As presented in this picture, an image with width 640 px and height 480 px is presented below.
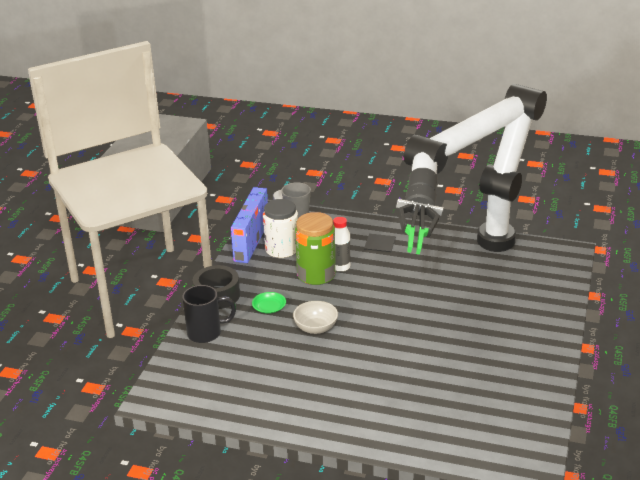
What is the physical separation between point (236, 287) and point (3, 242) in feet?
6.840

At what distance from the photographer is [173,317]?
3.719 meters

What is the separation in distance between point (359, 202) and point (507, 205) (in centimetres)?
189.3

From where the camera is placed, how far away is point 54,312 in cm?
376.0

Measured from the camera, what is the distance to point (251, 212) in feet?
8.188

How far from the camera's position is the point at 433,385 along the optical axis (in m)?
2.119

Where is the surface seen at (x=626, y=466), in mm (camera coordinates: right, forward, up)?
(891, 3075, -658)

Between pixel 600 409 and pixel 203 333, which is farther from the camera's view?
pixel 600 409

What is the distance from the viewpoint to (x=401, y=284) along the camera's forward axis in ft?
7.897

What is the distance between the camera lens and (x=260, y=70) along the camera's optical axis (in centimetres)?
503.0

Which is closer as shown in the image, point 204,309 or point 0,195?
point 204,309

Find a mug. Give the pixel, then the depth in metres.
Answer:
(204,313), 2.207 metres

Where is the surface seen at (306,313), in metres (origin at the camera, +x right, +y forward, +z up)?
(-0.029, 2.303, -0.160)

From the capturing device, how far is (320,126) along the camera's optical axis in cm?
489.7

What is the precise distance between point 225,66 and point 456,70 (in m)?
1.113

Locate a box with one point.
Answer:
(249, 225)

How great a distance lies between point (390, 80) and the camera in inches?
191.93

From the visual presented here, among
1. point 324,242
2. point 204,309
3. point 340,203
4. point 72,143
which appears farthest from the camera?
point 340,203

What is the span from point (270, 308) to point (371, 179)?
7.245ft
